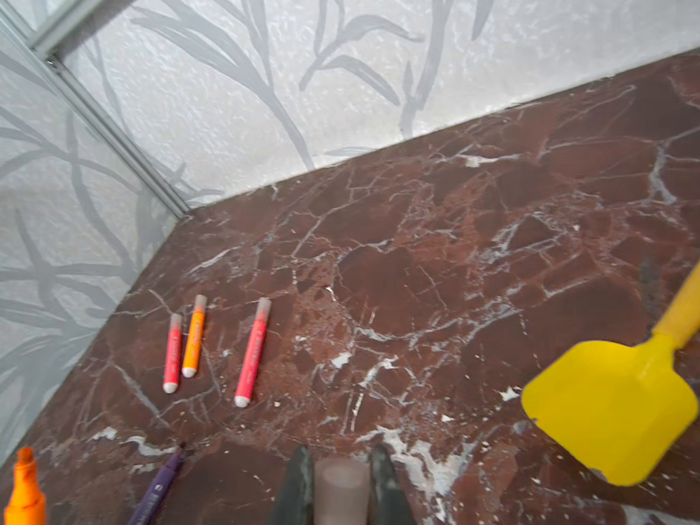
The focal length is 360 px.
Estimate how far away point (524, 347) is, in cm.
29.0
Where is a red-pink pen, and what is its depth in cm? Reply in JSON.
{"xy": [253, 352], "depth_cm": 42.2}
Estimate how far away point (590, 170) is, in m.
0.371
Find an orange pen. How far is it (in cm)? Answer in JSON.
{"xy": [27, 510], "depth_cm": 17.4}
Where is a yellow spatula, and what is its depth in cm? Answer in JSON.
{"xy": [612, 402], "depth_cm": 23.2}
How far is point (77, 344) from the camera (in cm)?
70.4
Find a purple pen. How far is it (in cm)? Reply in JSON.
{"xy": [145, 510], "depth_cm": 35.1}
